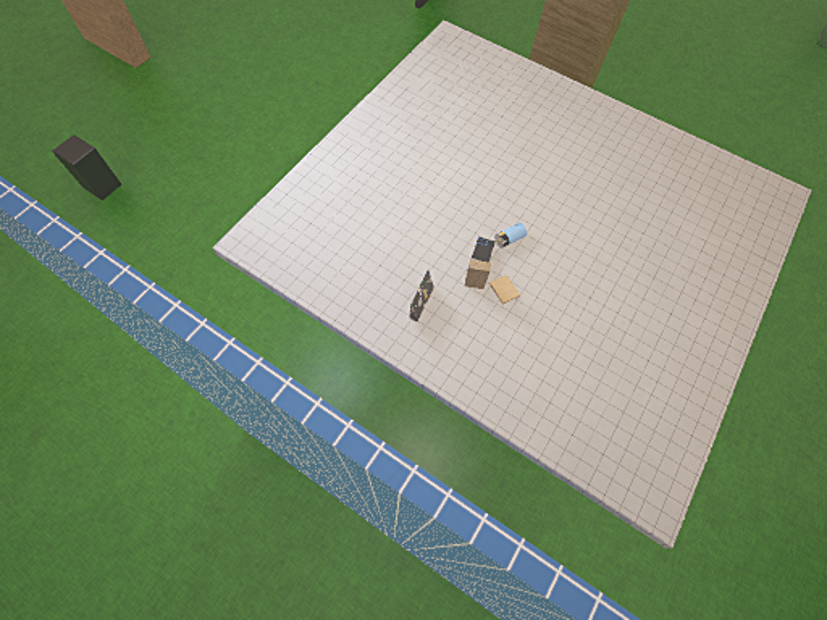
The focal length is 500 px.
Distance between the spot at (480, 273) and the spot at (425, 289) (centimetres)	11.2
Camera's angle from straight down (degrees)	26
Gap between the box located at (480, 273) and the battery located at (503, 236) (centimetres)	8.5
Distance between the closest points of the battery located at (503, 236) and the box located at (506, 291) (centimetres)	6.2
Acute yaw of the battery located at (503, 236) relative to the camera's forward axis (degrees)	55
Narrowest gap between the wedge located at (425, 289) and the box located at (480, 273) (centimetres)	6.2
